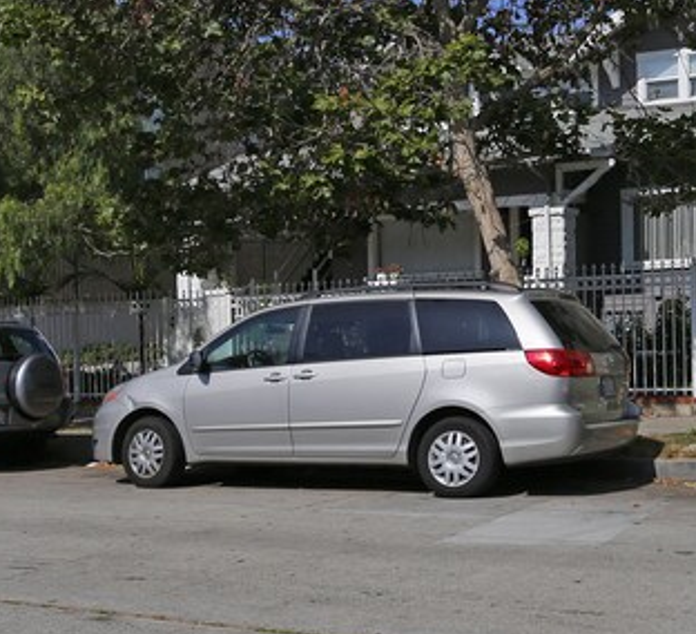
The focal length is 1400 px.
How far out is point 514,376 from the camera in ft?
36.9

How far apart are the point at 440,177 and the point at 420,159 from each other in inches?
73.1

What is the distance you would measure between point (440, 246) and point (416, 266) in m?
0.64

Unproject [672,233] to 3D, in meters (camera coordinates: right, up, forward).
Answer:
(5.20, 1.33, 22.07)

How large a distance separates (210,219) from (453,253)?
974 cm

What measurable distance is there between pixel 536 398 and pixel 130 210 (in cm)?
681

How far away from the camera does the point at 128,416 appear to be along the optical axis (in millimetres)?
13349

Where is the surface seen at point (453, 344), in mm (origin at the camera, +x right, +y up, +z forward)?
(883, -232, 11619)

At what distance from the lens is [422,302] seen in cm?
1191

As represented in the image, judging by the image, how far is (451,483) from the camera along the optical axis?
11.6 metres

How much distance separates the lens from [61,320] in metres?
21.6

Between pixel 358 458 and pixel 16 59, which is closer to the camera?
pixel 358 458

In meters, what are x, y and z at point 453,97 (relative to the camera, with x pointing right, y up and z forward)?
(1.04, 2.15, 13.56)

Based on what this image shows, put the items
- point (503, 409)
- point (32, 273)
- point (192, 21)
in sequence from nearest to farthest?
1. point (503, 409)
2. point (192, 21)
3. point (32, 273)

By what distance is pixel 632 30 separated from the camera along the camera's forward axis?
1449 cm

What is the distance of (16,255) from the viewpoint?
1888 centimetres

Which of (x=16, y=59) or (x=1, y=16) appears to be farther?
(x=16, y=59)

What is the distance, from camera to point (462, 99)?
44.7 feet

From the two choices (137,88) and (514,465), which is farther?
(137,88)

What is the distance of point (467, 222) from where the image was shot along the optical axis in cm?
2503

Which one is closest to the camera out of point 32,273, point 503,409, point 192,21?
point 503,409

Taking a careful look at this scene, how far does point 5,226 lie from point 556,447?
10.2 meters

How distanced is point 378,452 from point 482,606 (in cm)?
445
